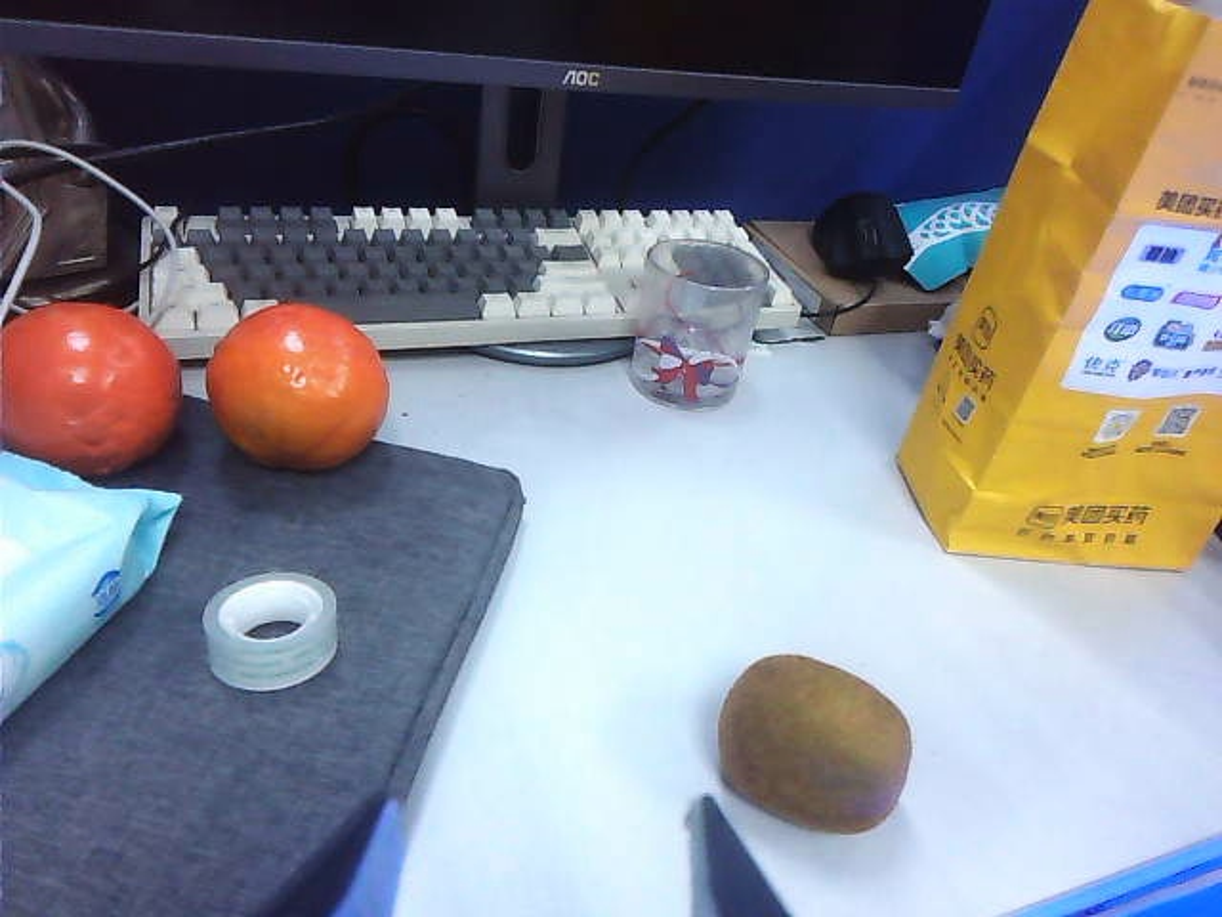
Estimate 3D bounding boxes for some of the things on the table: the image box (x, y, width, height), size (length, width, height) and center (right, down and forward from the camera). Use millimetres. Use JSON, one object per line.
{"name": "brown kiwi", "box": [718, 655, 193, 178], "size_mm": [67, 41, 53], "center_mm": [73, 113, 325]}

